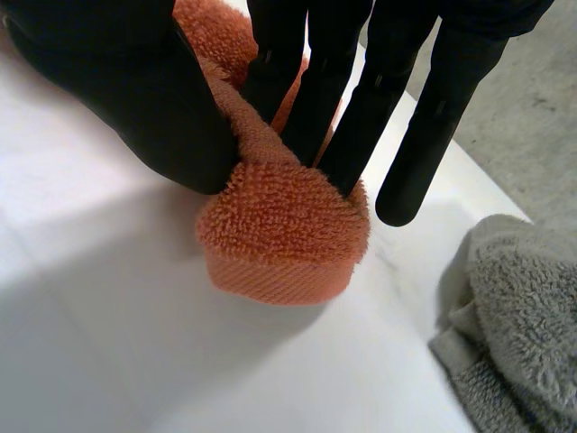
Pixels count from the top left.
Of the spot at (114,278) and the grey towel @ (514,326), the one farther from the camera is the grey towel @ (514,326).
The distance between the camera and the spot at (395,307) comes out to 18.5 centimeters.
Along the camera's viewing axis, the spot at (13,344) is 9.3 centimeters out.
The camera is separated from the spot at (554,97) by 44.6 centimeters.
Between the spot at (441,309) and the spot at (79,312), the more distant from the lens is the spot at (441,309).
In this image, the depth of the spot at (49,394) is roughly 9.1 centimeters.
